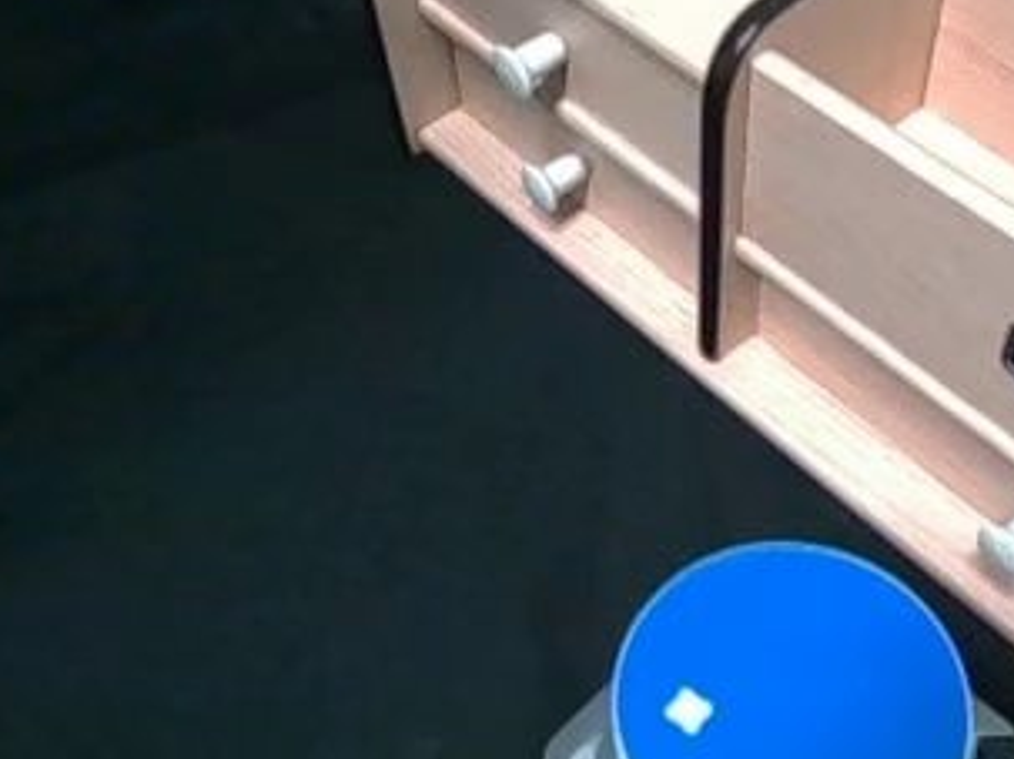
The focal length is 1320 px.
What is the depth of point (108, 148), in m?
0.35
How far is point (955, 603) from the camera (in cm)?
26.6
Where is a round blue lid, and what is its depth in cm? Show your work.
Pixel: (794, 717)
Edge pixels: (614, 710), (972, 710)
Apparent size = 972 − 614 = 358 px
Actual size ≈ 5.4 cm
Depth = focal length × actual size / apparent size = 1320 × 5.4 / 358 = 19.9 cm
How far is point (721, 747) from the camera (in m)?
0.20
